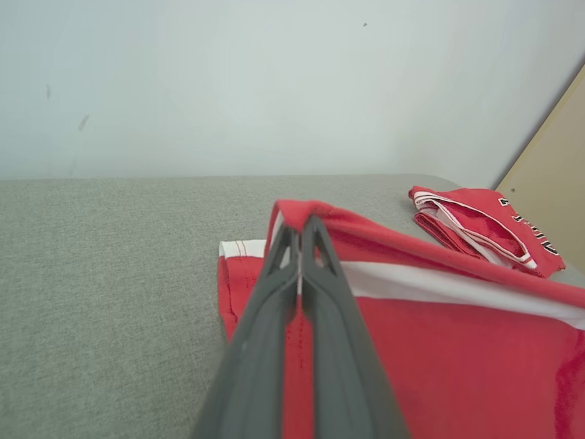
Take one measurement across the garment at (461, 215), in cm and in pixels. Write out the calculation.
Actual span: about 20.5 cm
Endpoints: (410, 198), (554, 248)
Apparent span = sqrt((554 - 410)^2 + (248 - 198)^2) = 152 px
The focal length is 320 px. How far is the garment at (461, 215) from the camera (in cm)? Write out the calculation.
Depth = focal length * actual span / apparent span = 320 * 20.5 / 152 = 43.2 cm
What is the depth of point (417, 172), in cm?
81.4
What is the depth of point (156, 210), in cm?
27.7
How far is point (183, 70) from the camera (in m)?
0.400
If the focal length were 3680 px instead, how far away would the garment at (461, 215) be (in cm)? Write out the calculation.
Depth = focal length * actual span / apparent span = 3680 * 20.5 / 152 = 496.3 cm
